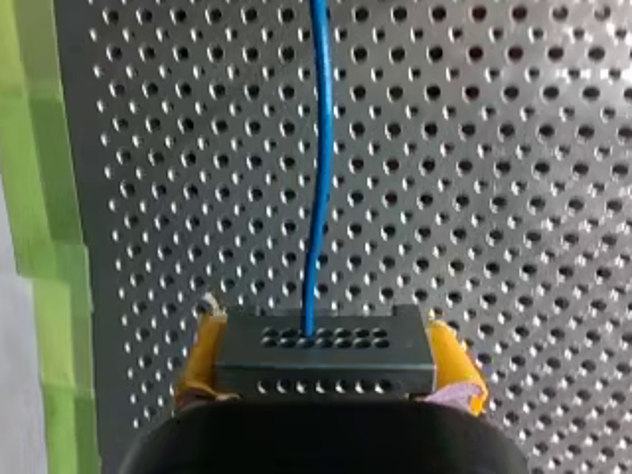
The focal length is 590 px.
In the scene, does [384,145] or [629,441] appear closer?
[384,145]

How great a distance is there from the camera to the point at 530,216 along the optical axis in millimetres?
335

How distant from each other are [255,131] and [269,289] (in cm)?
9.8

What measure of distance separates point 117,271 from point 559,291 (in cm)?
27.2

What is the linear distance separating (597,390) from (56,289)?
1.146 feet

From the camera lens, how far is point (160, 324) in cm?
39.1

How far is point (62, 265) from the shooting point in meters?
0.39

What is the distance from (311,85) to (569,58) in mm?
135

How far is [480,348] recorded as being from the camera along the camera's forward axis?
362 mm

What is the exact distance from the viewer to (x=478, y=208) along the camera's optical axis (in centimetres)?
33.8

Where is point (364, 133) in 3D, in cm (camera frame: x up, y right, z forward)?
(5.8, 2.7, 33.6)

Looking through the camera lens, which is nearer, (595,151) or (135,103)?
(595,151)

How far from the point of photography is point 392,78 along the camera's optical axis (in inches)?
12.78

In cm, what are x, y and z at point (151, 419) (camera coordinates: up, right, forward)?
(-12.8, -11.6, 41.5)

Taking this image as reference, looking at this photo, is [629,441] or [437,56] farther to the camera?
[629,441]

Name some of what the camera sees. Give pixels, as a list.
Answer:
- blue cable (320, 160)
- black connector (324, 350)

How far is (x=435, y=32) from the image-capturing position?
12.40 inches

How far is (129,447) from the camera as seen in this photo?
425mm
